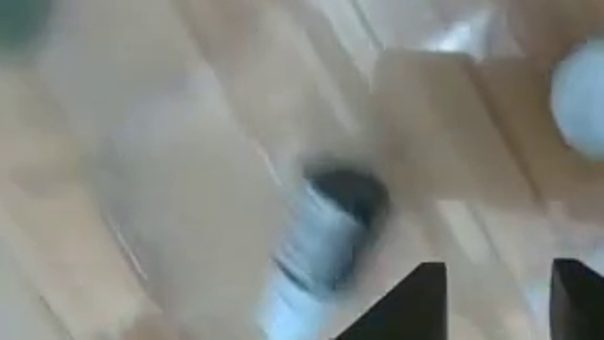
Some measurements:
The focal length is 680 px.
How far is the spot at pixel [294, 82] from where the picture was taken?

161 mm.

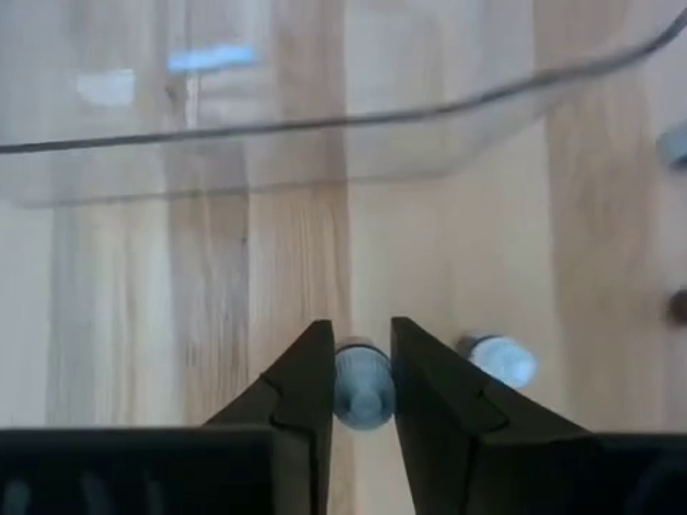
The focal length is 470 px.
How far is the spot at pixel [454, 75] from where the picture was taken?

218 mm.

